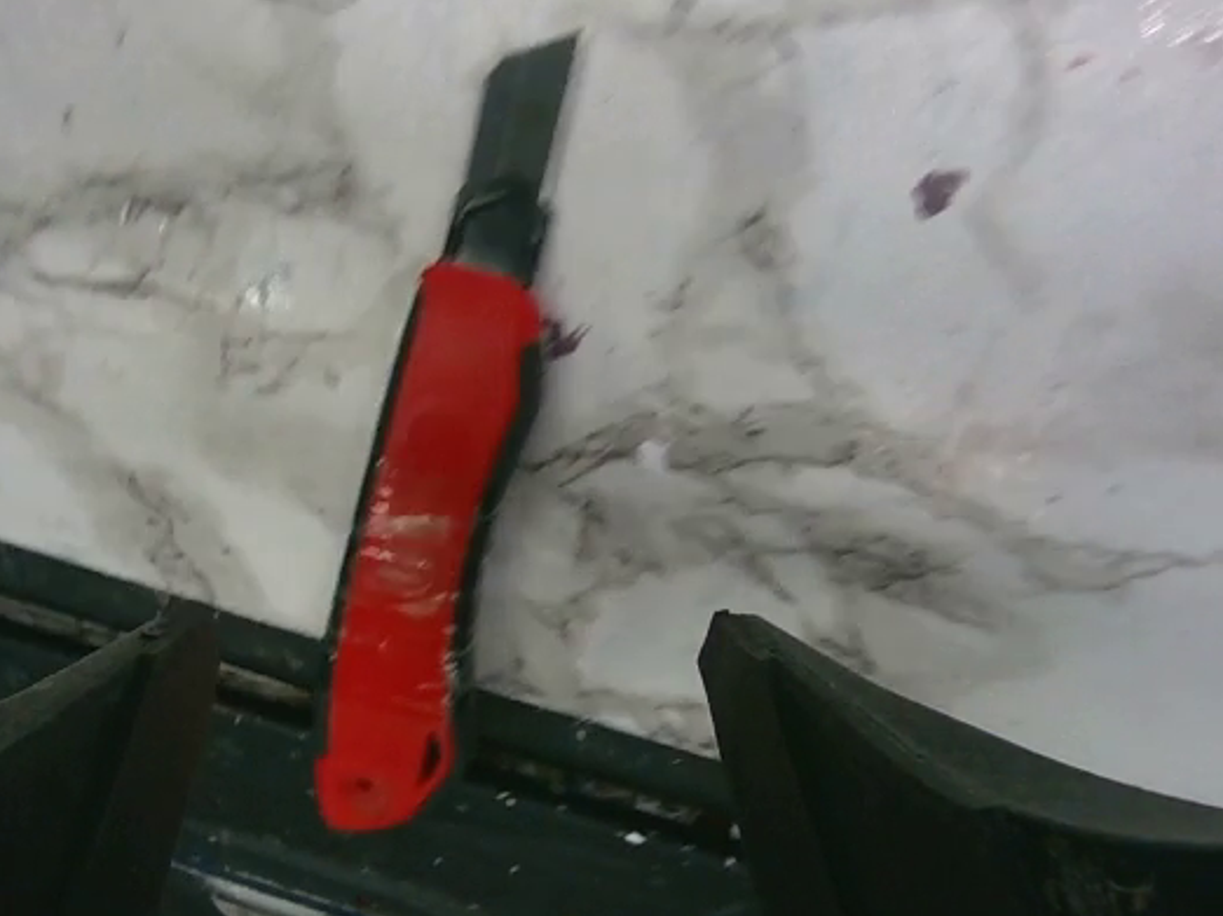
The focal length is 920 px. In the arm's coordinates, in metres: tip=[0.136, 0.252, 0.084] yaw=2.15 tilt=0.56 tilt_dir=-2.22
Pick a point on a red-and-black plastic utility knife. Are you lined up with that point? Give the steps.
Red-and-black plastic utility knife: pixel (465, 387)
Where the gripper would land: (530, 500)
Offset right in the image ≈ -0.011 m
Offset up in the image ≈ 0.031 m
Image right, in the arm's axes = (cos(yaw), sin(yaw)) = (cos(2.15), sin(2.15)) = (-0.547, 0.837)
Image up, in the arm's axes = (-sin(yaw), cos(yaw)) = (-0.837, -0.547)
Move = offset right × image right + offset up × image up = -0.011 × (-0.547, 0.837) + 0.031 × (-0.837, -0.547) = (-0.020, -0.026) m
New position = tip + move = (0.136, 0.252) + (-0.020, -0.026) = (0.116, 0.226) m
Length of the move = √((-0.020)² + (-0.026)²) = 0.033 m
Lined up (within 0.02 m)? 0.033 ≥ 0.02, so no
